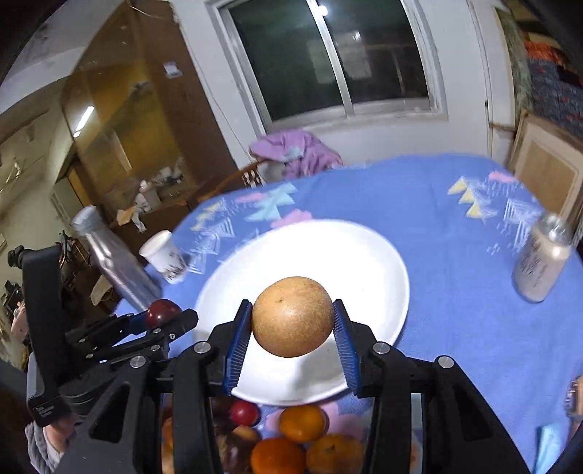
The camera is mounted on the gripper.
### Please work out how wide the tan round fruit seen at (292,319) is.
4.1 centimetres

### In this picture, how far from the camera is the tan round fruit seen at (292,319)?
10.1 centimetres

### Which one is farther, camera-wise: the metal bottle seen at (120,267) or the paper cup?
the paper cup

